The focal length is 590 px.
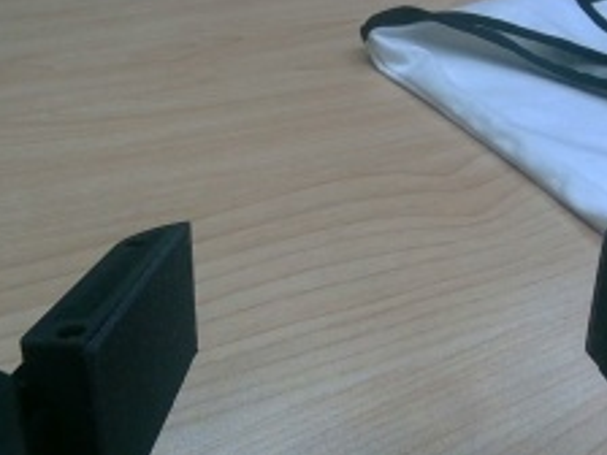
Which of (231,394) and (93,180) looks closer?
(231,394)

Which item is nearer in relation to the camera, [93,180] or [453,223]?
[453,223]

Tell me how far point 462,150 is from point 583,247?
0.216 feet

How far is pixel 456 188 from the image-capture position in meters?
0.212

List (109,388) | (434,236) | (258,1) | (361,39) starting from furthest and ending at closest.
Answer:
(258,1), (361,39), (434,236), (109,388)

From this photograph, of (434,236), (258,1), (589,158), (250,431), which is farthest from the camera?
(258,1)

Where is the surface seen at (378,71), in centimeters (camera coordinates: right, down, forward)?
(3.7, -7.8, 29.0)

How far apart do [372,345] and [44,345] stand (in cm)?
10.7

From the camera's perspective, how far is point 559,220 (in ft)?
0.644

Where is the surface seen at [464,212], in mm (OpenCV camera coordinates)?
(56, -5, 202)

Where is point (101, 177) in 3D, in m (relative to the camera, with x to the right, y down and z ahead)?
(-0.076, -0.019, 0.228)

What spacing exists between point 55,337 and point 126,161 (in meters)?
0.179

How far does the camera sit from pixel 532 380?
148 mm

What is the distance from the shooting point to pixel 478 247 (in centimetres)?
18.8

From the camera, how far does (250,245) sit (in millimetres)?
194

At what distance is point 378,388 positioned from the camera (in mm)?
149

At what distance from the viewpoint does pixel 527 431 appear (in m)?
0.138

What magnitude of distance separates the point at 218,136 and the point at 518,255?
130 mm

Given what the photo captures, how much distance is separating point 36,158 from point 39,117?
0.035 meters

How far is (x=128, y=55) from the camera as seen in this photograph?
0.315 metres

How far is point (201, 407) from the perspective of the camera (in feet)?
0.485

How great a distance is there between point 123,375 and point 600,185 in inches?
7.23

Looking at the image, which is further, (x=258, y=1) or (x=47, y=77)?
(x=258, y=1)
